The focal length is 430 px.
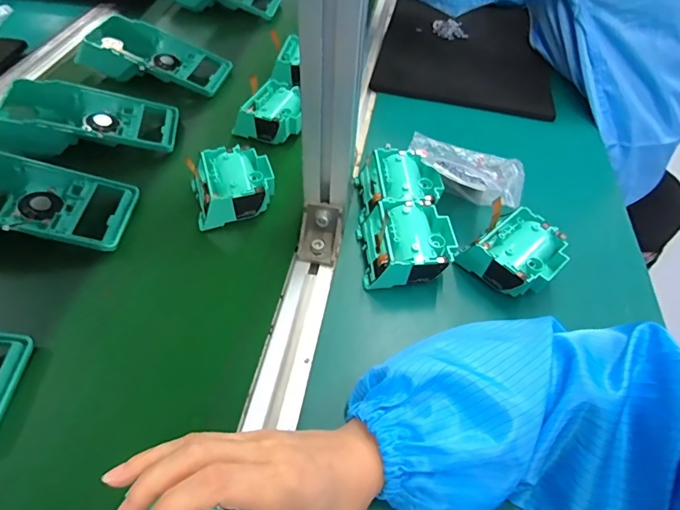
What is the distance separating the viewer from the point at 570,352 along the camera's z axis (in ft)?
0.90

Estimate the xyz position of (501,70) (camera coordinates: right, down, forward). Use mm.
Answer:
(235, -269, 621)

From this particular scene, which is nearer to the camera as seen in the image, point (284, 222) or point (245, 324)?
point (245, 324)

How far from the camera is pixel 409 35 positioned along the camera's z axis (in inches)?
26.87

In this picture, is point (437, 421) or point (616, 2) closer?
point (437, 421)

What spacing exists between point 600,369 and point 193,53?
608 mm

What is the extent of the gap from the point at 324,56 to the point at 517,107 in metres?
0.39

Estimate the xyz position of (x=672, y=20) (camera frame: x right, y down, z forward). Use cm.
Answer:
(39.6, -28.0, 50.5)

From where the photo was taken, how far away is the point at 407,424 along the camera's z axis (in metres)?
0.26

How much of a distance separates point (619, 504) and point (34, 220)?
1.648 feet

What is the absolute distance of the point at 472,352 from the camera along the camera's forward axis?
28.4 centimetres

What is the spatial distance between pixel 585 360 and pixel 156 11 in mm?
800

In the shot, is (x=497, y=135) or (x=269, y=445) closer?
(x=269, y=445)

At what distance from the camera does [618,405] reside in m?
0.24

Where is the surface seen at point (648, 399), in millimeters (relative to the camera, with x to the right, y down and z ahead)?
(182, 85, 250)

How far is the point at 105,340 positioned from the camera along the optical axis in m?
0.36

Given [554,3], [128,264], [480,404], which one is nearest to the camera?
[480,404]

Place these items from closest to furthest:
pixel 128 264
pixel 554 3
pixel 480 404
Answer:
pixel 480 404 → pixel 128 264 → pixel 554 3

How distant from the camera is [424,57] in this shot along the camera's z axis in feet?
2.11

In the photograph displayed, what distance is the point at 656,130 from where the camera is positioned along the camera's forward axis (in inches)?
22.65

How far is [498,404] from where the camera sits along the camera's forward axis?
9.96 inches

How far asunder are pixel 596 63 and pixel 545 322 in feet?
1.40

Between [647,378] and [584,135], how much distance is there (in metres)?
0.40
